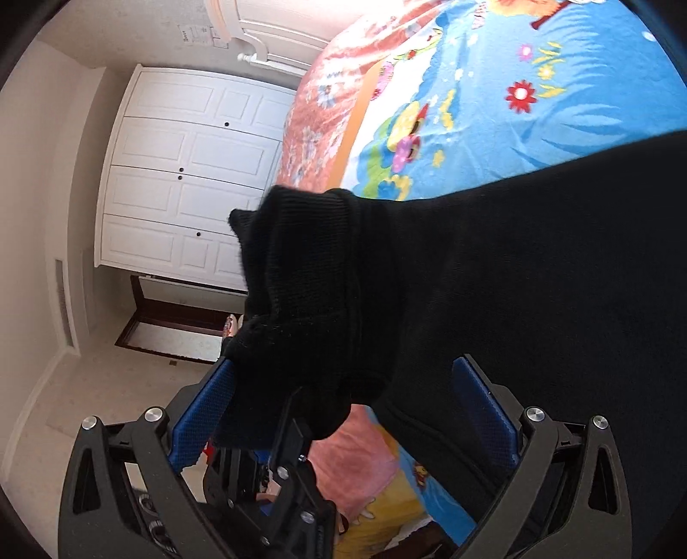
Not the pixel distance, the real one: how far is the spot at pixel x=169, y=373 from the spot at pixel x=156, y=253? Give it in cm.
Approximately 143.1 centimeters.

For the black pants seen at x=537, y=266 and the spot at pixel x=219, y=87, whose distance to the camera is larger?
Probably the spot at pixel x=219, y=87.

From this vantage point, how far off is the spot at pixel x=478, y=339? Give it in cm.
Maybe 15.0 centimeters.

Which is nearer to the camera, would you say: the spot at pixel x=235, y=412 or the spot at pixel x=156, y=253?
The spot at pixel x=235, y=412 is the nearer one.

what is distance of the spot at pixel x=169, y=373 to the camera
Give it in cm.
Somewhere near 234.1 centimeters.

